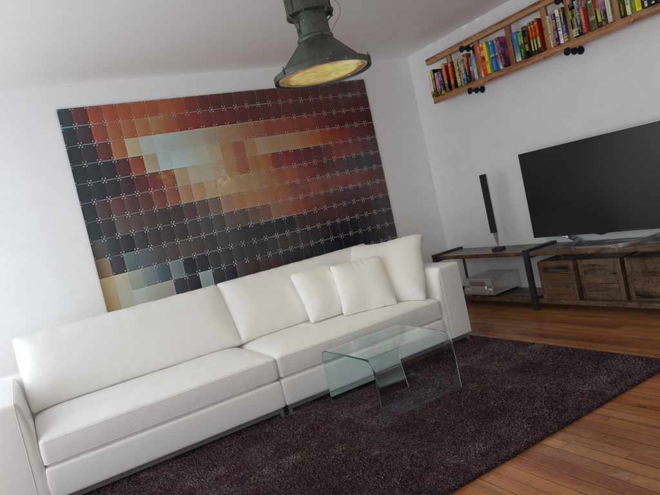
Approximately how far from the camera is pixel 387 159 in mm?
5656

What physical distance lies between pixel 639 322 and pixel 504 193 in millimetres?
1755

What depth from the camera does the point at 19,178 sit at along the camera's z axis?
4074mm

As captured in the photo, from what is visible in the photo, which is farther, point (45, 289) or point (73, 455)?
point (45, 289)

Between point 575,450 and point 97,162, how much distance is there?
146 inches

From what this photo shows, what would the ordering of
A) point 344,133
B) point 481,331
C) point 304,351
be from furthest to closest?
point 344,133, point 481,331, point 304,351

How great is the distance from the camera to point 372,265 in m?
4.15

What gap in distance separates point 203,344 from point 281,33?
230 centimetres

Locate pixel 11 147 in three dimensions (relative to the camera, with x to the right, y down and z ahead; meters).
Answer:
(-2.26, -0.71, 4.06)

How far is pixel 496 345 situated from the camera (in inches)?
154

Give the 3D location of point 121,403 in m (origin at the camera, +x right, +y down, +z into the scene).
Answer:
(-1.12, 0.84, 3.07)

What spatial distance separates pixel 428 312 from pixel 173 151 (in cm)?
239

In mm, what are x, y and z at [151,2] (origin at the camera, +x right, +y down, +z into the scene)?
(-992, -1357, 3170)

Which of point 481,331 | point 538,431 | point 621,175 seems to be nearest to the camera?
point 538,431

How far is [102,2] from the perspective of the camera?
3027 mm

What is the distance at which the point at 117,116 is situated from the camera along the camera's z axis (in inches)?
174

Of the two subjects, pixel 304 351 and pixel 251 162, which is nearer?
pixel 304 351

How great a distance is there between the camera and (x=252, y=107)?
4.96 meters

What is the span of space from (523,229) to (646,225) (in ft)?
4.10

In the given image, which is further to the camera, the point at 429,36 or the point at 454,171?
the point at 454,171

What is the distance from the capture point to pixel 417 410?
10.1 feet

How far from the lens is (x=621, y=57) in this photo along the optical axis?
3.98 metres

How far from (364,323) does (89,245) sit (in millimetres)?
2152
